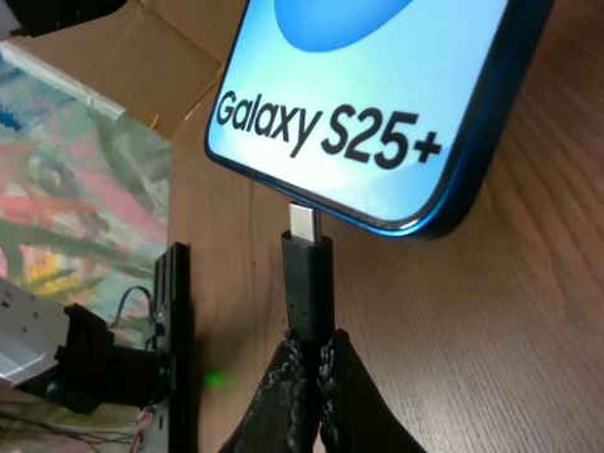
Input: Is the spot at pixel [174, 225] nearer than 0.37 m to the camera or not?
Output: no
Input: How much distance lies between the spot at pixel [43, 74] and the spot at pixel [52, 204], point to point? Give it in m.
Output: 0.361 m
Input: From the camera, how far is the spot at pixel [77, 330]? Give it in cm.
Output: 40.4 cm
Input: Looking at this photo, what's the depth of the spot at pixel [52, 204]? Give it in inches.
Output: 40.2 in
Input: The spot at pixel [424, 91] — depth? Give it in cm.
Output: 6.0 cm
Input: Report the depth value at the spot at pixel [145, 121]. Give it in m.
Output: 0.884 m
